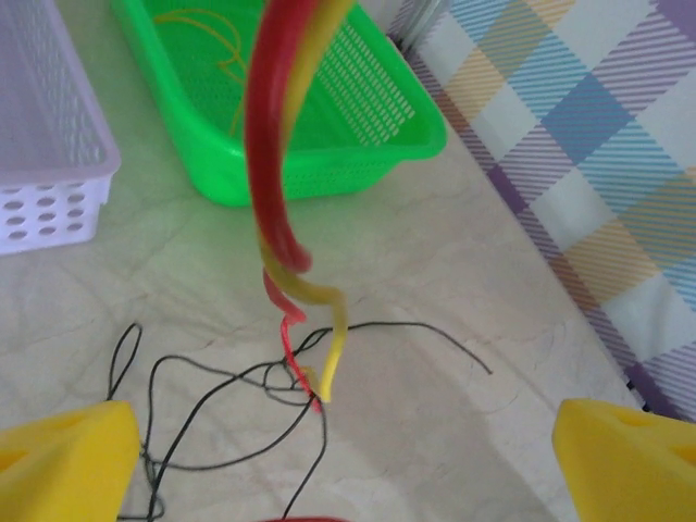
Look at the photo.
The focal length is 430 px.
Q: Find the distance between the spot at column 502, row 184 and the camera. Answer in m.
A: It's about 0.685 m away.
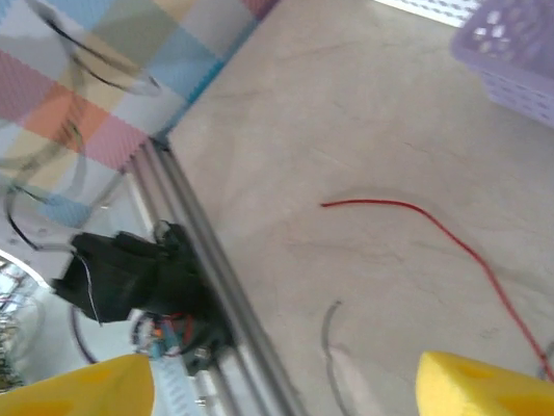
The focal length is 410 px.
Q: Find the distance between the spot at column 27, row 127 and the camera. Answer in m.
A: It's about 0.602 m away.
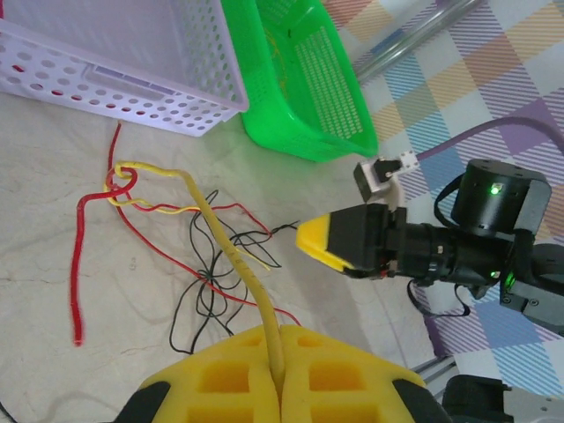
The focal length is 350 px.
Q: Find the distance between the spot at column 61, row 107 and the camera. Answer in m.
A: It's about 0.311 m away.
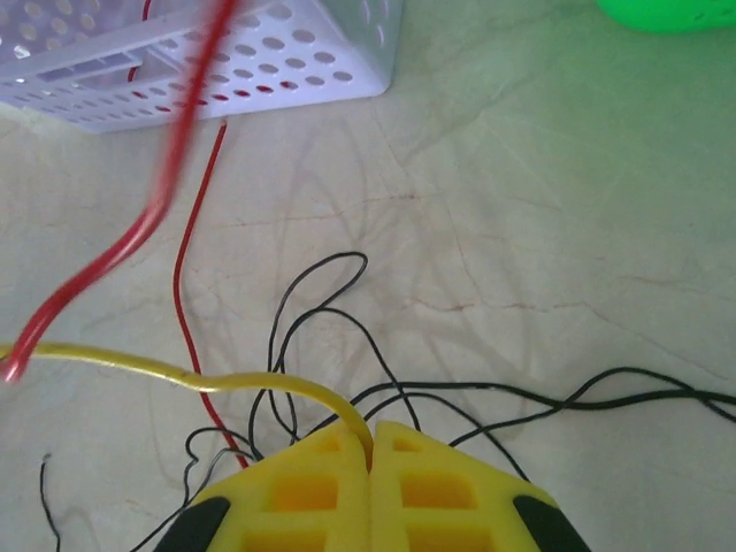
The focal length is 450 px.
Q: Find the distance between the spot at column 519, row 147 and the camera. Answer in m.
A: It's about 0.182 m away.
